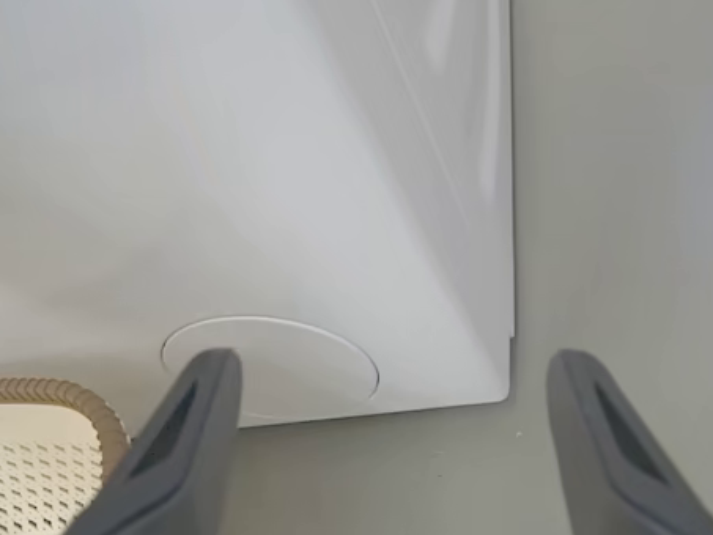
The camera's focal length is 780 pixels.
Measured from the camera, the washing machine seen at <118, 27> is 20.5 cm away.
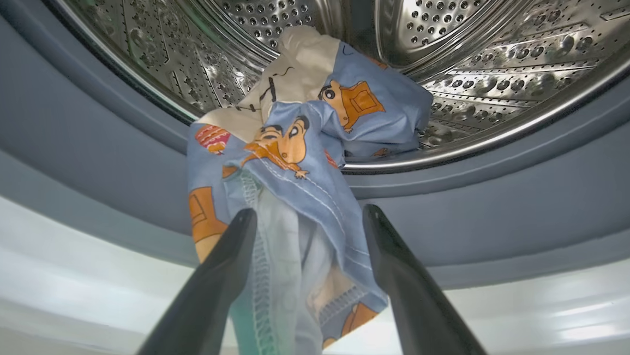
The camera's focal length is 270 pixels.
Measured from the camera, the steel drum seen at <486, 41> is 35.9 cm away.
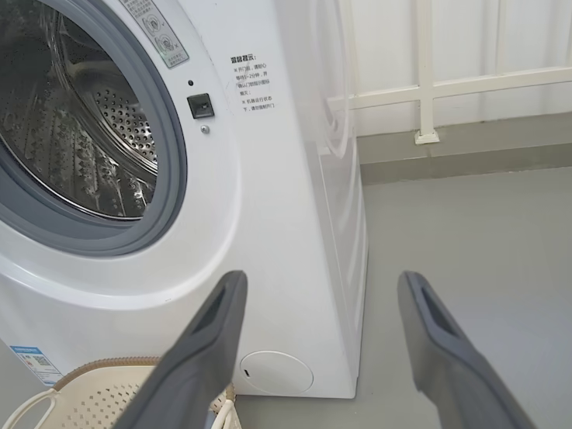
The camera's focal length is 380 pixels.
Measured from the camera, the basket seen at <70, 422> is 53.5 cm away.
